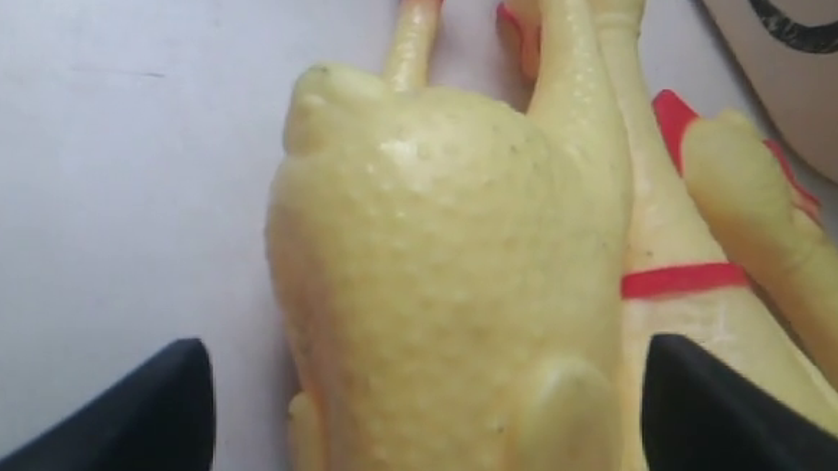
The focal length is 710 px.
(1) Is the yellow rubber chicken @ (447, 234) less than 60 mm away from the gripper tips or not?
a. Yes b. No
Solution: a. Yes
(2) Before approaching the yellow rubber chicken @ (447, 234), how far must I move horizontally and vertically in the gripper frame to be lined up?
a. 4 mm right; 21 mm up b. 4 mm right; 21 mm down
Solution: a. 4 mm right; 21 mm up
